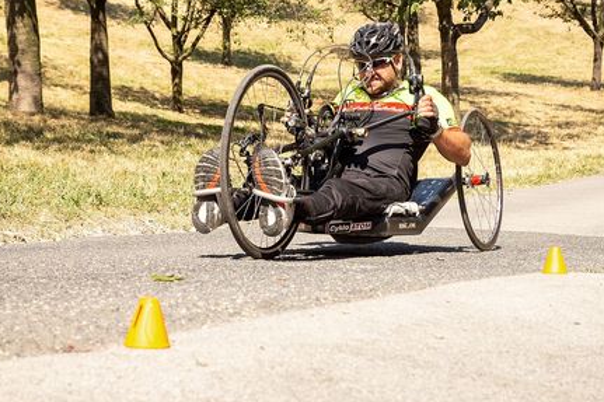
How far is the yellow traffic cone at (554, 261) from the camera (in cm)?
830.5
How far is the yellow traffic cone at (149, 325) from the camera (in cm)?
490.2
